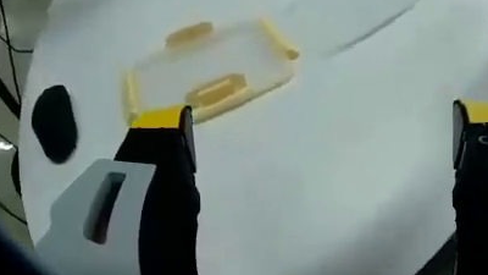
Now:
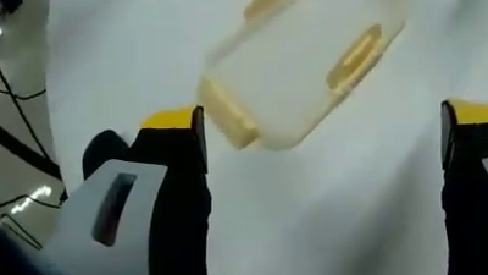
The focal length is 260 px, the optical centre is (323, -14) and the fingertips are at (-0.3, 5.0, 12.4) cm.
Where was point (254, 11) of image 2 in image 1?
[173, 41]
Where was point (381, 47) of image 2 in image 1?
[249, 93]
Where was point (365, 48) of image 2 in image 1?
[221, 88]
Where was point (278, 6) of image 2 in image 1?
[196, 44]
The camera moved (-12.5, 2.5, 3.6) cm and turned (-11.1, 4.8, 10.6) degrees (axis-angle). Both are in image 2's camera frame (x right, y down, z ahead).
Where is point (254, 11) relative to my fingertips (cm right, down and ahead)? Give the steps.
In image 1: (173, 41)
Lens distortion: too large to triangulate
Depth by eye ≈ 21.9 cm
Right of the camera ≈ -6.0 cm
Down from the camera ≈ 2.2 cm
From the fingertips = (right, down, depth) - fingertips = (-6.0, 2.2, 21.9) - (-0.3, 5.0, 12.4) = (-5.7, -2.8, 9.5) cm
Between the fingers? no
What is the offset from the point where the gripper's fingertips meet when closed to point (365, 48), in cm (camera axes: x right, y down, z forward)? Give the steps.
In image 1: (221, 88)
Lens distortion: too large to triangulate
Depth by eye ≈ 17.9 cm
Right of the camera = (x - centre x) × depth / focal length = (365 - 323) × 17.9 / 260 = 2.9 cm
Down from the camera = (y - centre y) × depth / focal length = (48 - (-14)) × 17.9 / 260 = 4.3 cm
From the fingertips = (right, down, depth) - fingertips = (2.9, 4.3, 17.9) - (-0.3, 5.0, 12.4) = (3.2, -0.7, 5.5) cm
Between the fingers? no
